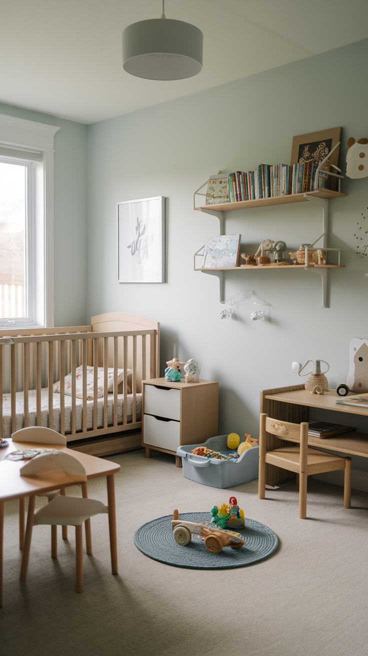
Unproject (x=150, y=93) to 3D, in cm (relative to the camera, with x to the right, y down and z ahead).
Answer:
(-24, -169, 385)

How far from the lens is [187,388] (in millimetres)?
3457

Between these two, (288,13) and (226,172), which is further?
(226,172)

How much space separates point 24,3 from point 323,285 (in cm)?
214

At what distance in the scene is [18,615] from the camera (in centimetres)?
178

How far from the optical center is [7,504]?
2791 millimetres

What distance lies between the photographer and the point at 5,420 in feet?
10.4

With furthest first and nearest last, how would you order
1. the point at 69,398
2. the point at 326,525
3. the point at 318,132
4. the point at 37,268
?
1. the point at 37,268
2. the point at 69,398
3. the point at 318,132
4. the point at 326,525

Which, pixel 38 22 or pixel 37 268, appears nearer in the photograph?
pixel 38 22

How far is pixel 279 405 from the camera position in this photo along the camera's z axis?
10.2 feet

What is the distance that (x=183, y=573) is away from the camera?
6.86ft

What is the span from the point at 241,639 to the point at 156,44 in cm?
211

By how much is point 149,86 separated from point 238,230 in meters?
1.18

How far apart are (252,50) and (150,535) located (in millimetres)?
2695

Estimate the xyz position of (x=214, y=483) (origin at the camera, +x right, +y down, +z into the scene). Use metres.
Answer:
(0.18, 0.90, 3.07)

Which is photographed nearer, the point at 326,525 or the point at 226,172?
the point at 326,525

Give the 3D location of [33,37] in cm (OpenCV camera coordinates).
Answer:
(-84, -162, 296)

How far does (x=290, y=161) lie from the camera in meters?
3.24

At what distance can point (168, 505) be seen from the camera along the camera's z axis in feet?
9.09

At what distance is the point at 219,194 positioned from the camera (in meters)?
3.47

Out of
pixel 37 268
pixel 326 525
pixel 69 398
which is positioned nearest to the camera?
pixel 326 525

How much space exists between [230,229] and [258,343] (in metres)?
0.81

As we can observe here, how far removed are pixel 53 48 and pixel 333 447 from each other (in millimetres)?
2718
